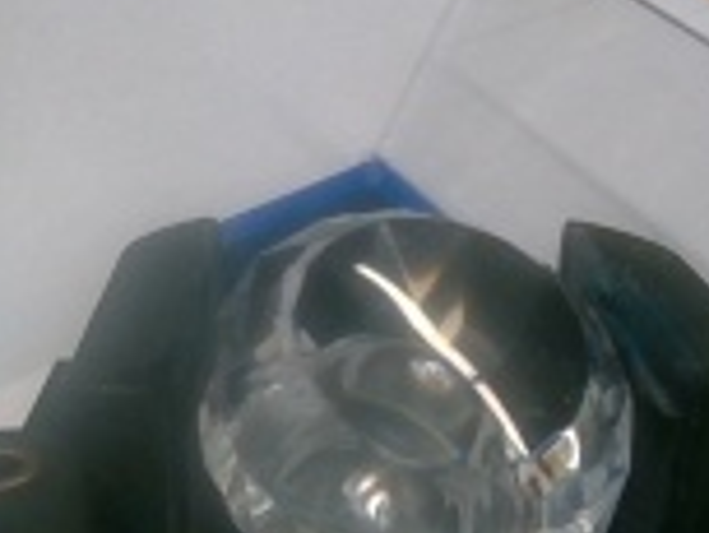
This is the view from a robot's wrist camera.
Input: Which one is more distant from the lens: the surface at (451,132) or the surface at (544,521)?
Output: surface at (451,132)
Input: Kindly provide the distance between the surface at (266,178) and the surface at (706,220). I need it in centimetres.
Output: 14.0
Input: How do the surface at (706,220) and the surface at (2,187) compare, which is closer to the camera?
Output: surface at (706,220)
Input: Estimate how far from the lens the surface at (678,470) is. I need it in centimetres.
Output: 7.8
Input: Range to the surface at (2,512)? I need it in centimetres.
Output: 6.5
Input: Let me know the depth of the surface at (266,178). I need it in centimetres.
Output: 33.5
